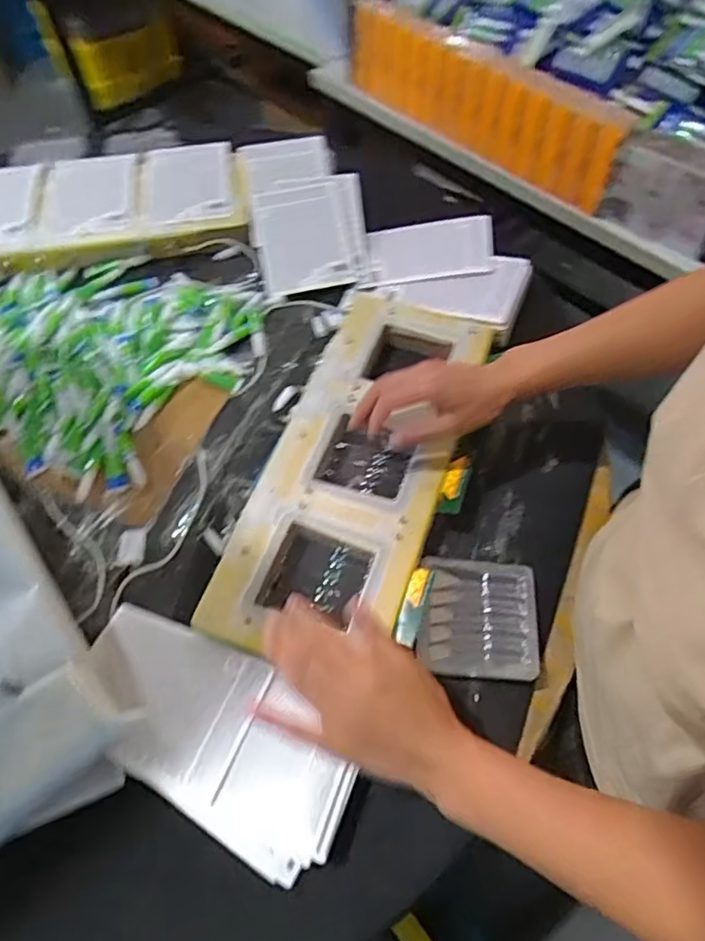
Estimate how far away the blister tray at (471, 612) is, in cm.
53.8
